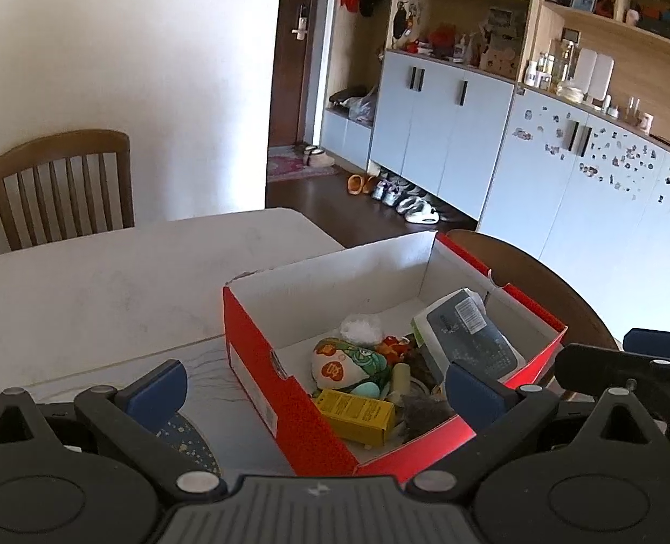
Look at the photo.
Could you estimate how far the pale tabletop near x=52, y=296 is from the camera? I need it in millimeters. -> Estimated at 447 millimeters.
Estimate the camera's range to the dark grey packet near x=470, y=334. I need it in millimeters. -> Roughly 365 millimeters.
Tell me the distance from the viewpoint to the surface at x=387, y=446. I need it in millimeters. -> Depth: 346 millimeters.
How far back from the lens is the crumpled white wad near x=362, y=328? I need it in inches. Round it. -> 17 inches.
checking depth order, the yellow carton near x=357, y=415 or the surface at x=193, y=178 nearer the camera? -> Pretty sure it's the yellow carton near x=357, y=415.
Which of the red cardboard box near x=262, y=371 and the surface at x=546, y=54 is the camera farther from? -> The surface at x=546, y=54 lies farther out.
